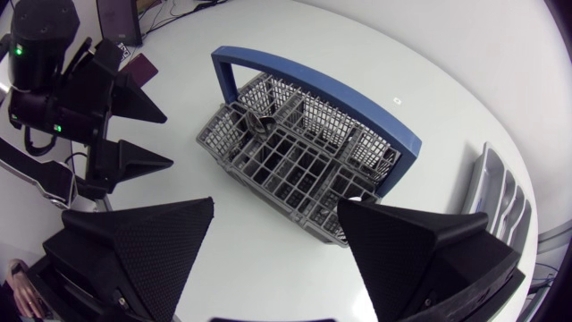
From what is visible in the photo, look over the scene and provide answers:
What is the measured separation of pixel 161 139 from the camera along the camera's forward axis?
0.397m

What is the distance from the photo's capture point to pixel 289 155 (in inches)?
8.68

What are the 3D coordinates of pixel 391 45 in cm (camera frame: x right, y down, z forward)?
(33.9, -31.7, 48.1)

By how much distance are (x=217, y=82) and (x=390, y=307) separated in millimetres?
497

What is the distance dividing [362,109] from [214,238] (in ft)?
0.946

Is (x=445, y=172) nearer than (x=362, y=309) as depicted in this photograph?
No

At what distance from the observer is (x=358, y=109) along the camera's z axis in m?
0.128

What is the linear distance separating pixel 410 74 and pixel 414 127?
0.176m

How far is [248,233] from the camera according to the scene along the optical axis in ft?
0.981

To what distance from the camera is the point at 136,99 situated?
193mm

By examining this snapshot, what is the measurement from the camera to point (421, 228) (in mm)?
43

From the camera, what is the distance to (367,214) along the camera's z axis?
0.244ft

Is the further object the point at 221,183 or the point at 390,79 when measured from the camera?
the point at 390,79

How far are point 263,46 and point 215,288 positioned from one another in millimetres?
562

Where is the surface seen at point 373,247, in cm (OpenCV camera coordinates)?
(3.8, 3.8, 6.8)

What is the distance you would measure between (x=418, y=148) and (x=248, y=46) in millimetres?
515

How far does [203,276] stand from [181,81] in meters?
0.459

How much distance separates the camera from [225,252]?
286mm

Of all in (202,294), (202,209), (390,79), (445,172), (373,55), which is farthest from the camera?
(373,55)

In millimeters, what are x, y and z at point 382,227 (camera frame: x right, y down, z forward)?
(38, 28, 63)

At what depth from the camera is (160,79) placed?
19.53 inches

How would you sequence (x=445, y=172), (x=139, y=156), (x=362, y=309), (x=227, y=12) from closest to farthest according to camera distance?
(x=139, y=156) < (x=362, y=309) < (x=445, y=172) < (x=227, y=12)

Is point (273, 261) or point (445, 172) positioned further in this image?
point (445, 172)
